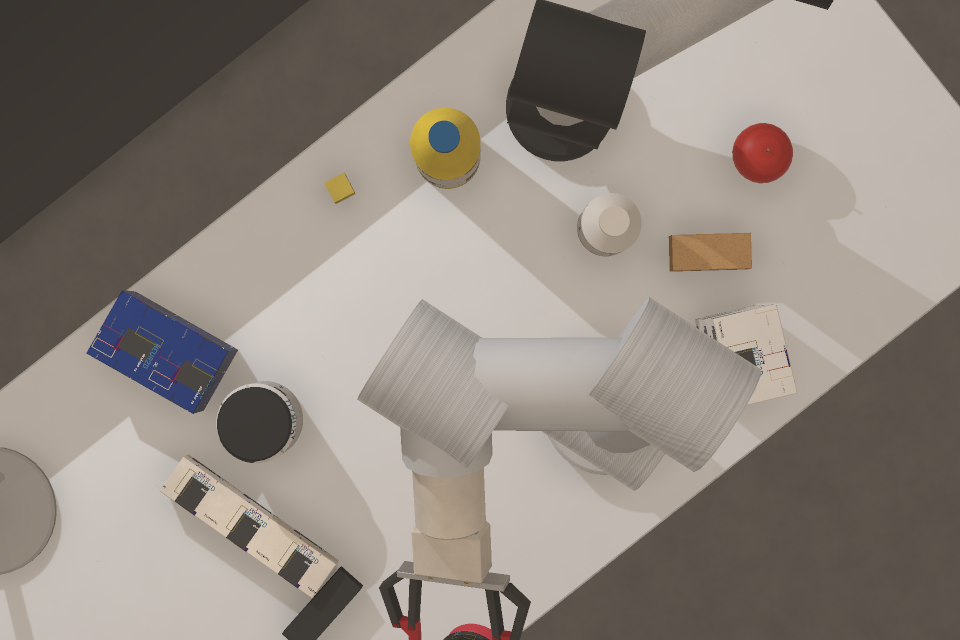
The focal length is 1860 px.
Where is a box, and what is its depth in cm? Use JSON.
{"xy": [162, 351], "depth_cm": 191.1}
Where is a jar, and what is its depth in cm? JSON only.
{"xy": [259, 421], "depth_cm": 188.3}
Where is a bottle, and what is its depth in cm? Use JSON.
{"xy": [446, 147], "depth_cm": 177.5}
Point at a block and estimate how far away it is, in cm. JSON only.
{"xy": [324, 607], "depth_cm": 196.0}
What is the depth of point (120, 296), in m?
1.911
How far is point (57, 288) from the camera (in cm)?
290.1
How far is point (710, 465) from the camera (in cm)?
198.7
